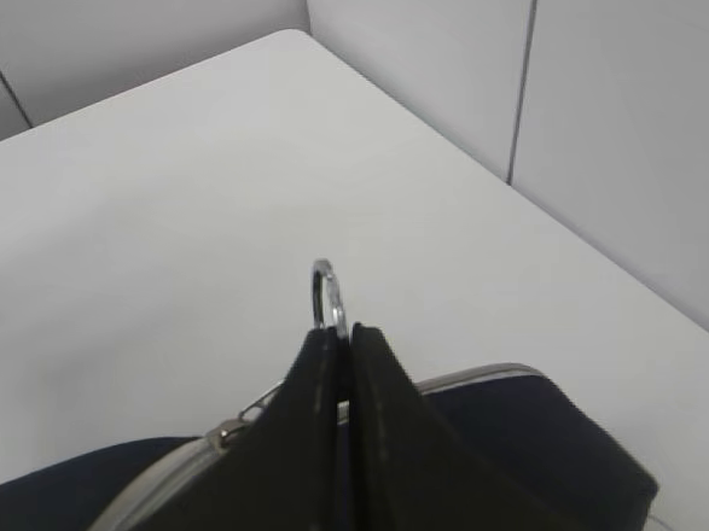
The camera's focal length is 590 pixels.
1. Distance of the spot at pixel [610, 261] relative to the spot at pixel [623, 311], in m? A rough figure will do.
0.05 metres.
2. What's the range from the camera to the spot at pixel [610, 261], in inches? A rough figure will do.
19 inches.
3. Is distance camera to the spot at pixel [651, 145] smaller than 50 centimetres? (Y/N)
Y.
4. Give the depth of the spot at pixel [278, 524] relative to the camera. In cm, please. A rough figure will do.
6 centimetres.
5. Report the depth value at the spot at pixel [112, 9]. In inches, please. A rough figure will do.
28 inches.
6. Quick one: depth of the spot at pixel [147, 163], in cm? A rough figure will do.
63 centimetres.
